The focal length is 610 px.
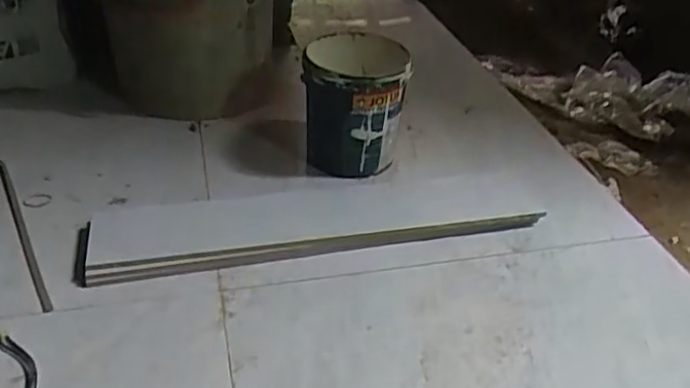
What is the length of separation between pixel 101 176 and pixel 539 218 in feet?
2.123

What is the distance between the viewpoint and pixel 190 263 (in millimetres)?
739

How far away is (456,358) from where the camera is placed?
66.3 cm

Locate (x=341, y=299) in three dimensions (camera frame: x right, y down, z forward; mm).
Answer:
(-4, 125, 726)

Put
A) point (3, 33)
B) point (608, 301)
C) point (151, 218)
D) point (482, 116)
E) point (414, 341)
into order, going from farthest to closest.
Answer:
point (482, 116) → point (3, 33) → point (151, 218) → point (608, 301) → point (414, 341)

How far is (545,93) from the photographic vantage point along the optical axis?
1.298 meters

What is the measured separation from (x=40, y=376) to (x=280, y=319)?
0.817 ft

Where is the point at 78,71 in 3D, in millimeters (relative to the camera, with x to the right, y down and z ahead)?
(-492, -226, 1129)

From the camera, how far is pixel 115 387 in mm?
607

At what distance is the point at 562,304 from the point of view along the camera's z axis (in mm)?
733

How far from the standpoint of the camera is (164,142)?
1031 millimetres

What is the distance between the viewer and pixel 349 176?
939mm

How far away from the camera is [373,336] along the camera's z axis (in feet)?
2.230

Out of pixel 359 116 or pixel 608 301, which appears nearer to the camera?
pixel 608 301

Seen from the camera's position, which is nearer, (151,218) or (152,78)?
(151,218)

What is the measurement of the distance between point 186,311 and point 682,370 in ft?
1.831

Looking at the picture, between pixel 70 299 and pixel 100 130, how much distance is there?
1.279 ft

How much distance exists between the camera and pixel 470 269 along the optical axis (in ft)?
2.540

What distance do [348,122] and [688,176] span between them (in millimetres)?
647

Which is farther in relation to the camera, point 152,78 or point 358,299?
point 152,78

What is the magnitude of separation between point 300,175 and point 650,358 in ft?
1.779

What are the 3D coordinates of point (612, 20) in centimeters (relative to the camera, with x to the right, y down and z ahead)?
(66.7, -43.4, 152.6)

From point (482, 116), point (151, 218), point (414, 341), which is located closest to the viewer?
point (414, 341)
